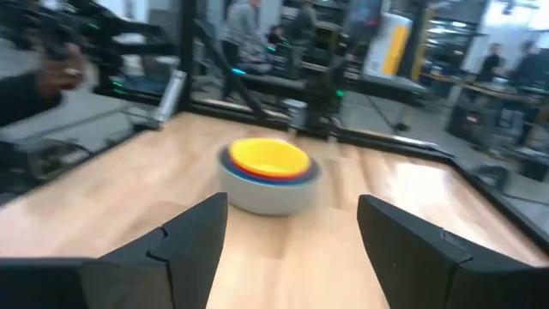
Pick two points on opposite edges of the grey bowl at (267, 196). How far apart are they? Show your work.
Physical size ≈ 13.9 cm
Opposite edges: (221, 185), (316, 196)
Size in the image = √((316 − 221)² + (196 − 185)²) = 96 px
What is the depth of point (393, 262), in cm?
8.1
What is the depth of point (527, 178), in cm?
326.9
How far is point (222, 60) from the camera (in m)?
0.72
